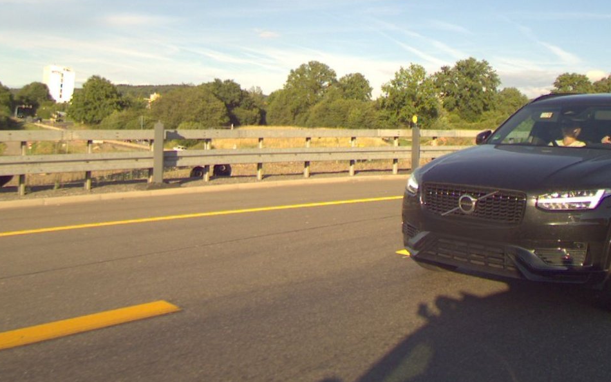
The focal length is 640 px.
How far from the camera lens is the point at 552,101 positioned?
6963 mm

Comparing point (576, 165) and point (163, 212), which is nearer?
point (576, 165)

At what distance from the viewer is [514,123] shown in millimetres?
6864

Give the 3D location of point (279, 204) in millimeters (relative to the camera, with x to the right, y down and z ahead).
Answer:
(-431, 206, 10674)

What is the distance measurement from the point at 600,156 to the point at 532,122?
1.61 m

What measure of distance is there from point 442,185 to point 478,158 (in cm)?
45

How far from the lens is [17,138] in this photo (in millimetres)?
10399

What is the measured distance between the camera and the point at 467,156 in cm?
600

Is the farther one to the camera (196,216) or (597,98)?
(196,216)

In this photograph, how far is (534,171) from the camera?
5214mm

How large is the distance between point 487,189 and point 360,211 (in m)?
4.59

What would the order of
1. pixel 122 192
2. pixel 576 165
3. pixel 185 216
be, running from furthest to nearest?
pixel 122 192 → pixel 185 216 → pixel 576 165

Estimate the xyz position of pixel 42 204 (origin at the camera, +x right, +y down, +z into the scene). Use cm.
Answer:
(-421, 22, 1007)

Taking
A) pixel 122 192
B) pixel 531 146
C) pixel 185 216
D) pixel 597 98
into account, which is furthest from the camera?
pixel 122 192

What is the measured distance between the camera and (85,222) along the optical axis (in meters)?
8.54

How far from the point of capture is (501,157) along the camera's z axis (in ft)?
18.6

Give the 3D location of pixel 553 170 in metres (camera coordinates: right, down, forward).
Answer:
(1.94, -0.16, 5.18)

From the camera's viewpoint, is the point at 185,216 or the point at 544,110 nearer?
the point at 544,110

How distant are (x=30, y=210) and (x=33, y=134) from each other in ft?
5.61

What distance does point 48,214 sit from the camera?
9.09 metres

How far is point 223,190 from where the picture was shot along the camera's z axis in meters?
12.5

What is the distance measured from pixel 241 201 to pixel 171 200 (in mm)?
1206

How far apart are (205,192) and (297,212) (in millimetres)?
3107
